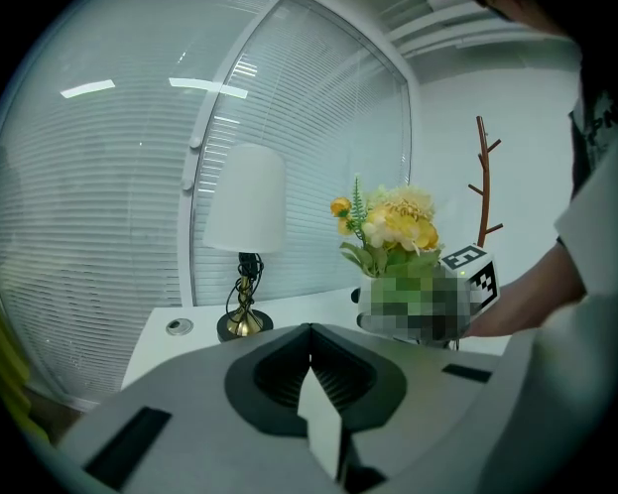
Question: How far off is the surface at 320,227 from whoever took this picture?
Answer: About 20.8 inches.

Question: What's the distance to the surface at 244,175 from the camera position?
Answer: About 7.4 inches.

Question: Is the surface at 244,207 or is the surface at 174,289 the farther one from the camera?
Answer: The surface at 174,289.

